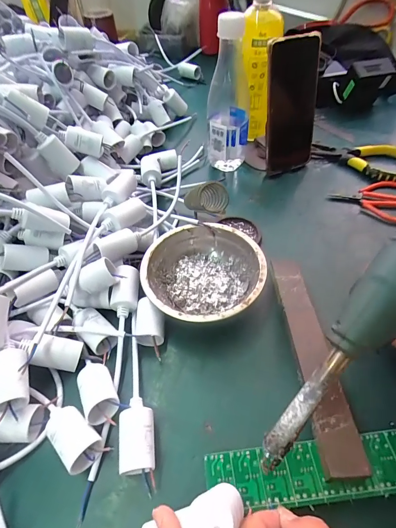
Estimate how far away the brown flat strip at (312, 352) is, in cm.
28.5
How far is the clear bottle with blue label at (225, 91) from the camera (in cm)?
43.4
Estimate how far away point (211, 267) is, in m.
0.317
